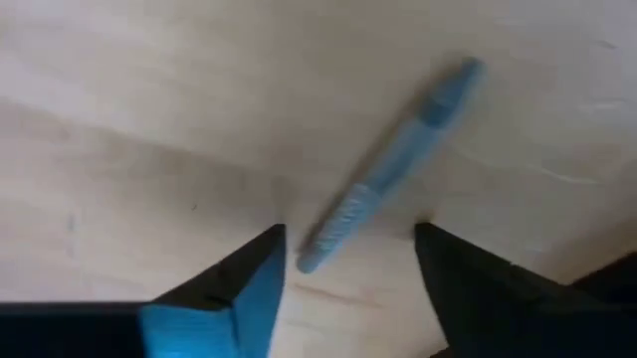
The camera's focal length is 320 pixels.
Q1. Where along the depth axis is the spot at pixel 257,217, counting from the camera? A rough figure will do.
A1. ~11 cm

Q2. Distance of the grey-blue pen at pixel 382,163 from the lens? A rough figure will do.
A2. ~9 cm

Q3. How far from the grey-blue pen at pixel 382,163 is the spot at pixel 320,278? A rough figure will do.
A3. ~6 cm

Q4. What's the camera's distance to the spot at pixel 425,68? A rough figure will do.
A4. ~8 cm

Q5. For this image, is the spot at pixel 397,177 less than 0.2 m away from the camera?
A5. yes

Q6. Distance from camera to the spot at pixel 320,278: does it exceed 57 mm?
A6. yes

